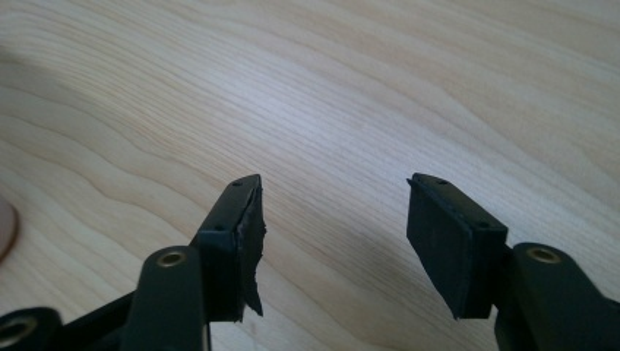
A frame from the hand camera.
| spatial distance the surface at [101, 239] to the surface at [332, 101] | 4.9in. |
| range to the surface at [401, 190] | 5.3in. |
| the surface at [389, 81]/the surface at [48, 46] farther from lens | The surface at [48, 46]. |
